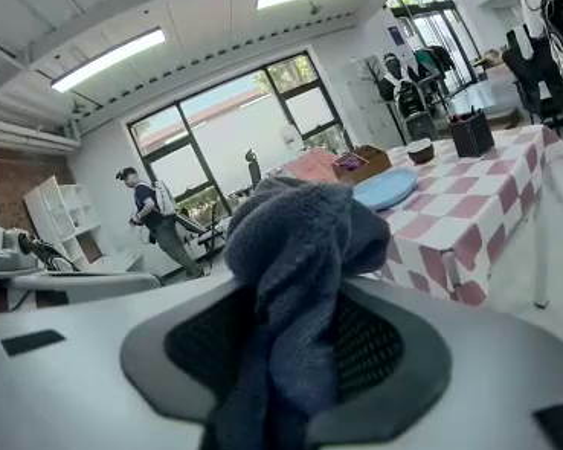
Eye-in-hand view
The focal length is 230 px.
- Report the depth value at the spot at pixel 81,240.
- 9 feet.
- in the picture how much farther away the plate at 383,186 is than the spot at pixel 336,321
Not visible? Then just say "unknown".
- 2 feet.
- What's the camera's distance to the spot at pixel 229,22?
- 7 feet.
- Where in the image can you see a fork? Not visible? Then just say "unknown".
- unknown
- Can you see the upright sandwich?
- No.
